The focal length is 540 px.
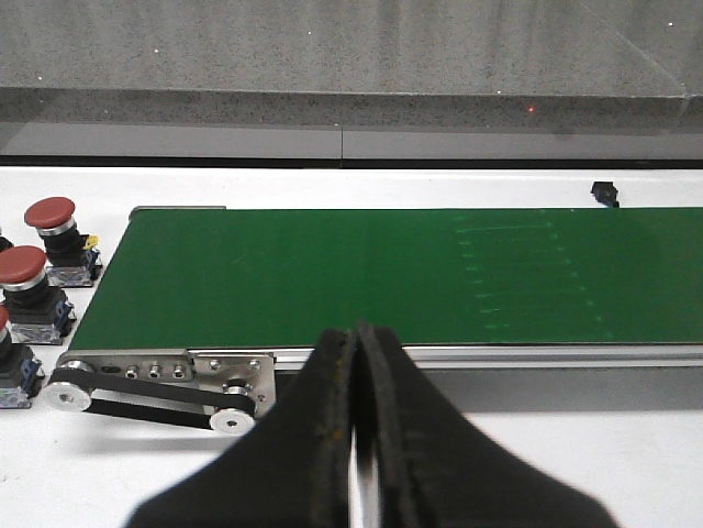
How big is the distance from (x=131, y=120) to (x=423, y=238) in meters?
0.372

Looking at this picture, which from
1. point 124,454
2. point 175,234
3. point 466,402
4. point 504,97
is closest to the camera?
point 124,454

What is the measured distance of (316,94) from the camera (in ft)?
1.907

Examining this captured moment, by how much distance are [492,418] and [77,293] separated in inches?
14.13

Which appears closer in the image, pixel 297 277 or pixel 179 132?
pixel 297 277

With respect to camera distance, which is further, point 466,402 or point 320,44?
point 320,44

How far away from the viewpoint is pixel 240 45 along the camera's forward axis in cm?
68.3

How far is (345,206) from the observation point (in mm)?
581

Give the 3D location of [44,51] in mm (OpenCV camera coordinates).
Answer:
(-369, -226, 651)

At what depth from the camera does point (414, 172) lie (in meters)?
0.639

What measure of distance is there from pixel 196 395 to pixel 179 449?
0.055 meters

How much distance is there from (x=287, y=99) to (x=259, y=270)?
256mm

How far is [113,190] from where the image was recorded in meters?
0.595

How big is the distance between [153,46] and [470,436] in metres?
0.705

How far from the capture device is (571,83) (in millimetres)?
611

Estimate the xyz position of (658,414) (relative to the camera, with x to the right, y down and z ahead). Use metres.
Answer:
(0.218, 0.124, 0.387)

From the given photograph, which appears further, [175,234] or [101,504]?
[175,234]

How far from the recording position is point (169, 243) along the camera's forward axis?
0.419 metres

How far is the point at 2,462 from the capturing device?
1.149 ft

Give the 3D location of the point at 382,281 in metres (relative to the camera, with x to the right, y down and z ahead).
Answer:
(0.022, 0.030, 0.390)

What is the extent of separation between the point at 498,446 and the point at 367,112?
1.811 ft

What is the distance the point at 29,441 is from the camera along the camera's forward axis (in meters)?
0.362

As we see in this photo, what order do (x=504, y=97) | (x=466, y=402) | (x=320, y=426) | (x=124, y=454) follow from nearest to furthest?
1. (x=320, y=426)
2. (x=124, y=454)
3. (x=466, y=402)
4. (x=504, y=97)
